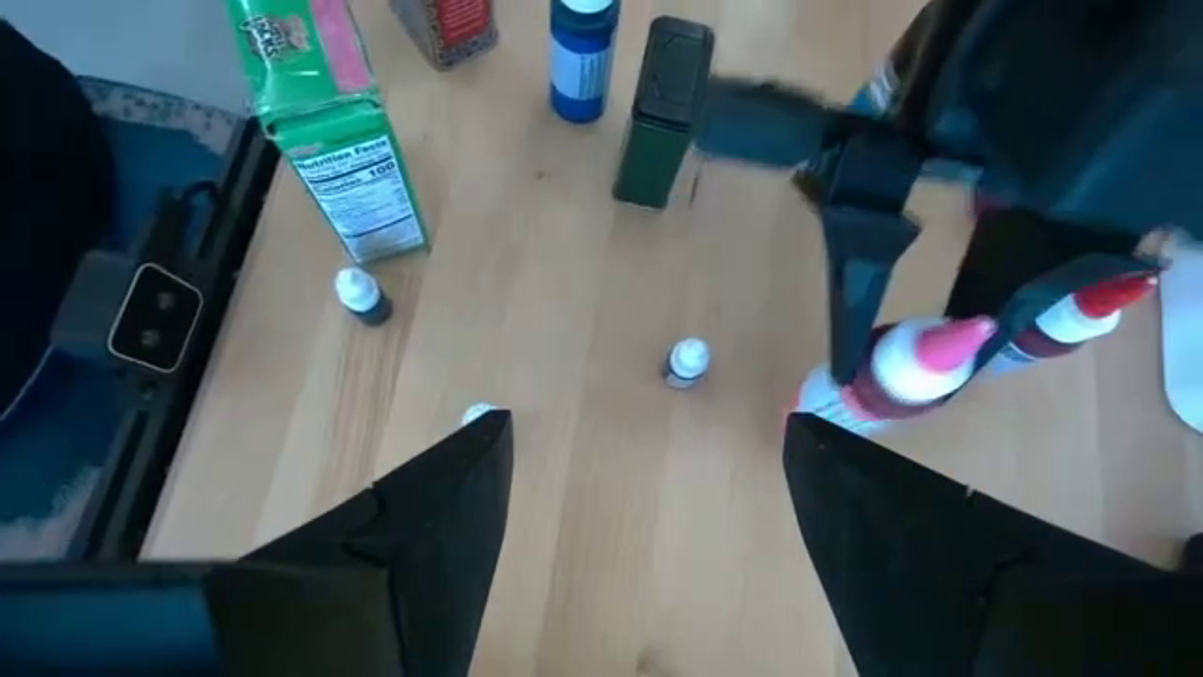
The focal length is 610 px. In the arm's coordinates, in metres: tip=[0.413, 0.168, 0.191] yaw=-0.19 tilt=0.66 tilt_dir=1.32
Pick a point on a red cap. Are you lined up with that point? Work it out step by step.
Red cap: at (1113, 294)
Going straight down, the gripper lands at: (600, 494)
Gap right in the picture ≈ 0.192 m
Gap up in the picture ≈ 0.071 m
Picture right, in the arm's axes = (cos(yaw), sin(yaw)) = (cos(-0.19), sin(-0.19)) = (0.982, -0.189)
Picture up, in the arm's axes = (-sin(yaw), cos(yaw)) = (0.189, 0.982)
Move = gap right × picture right + gap up × picture up = 0.192 × (0.982, -0.189) + 0.071 × (0.189, 0.982) = (0.202, 0.033) m
Target = tip + move = (0.413, 0.168) + (0.202, 0.033) = (0.615, 0.201) m
Distance to move = √(0.202² + 0.033²) = 0.205 m
Lined up (within 0.02 m)? 0.205 ≥ 0.02, so no
